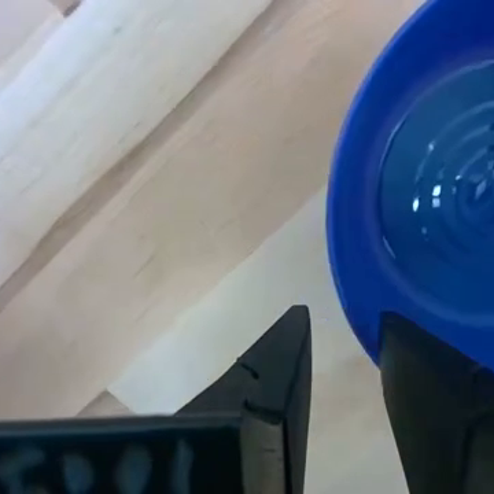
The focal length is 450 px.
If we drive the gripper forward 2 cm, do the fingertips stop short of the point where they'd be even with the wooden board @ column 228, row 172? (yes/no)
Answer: Yes
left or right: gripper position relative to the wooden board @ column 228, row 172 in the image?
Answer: right
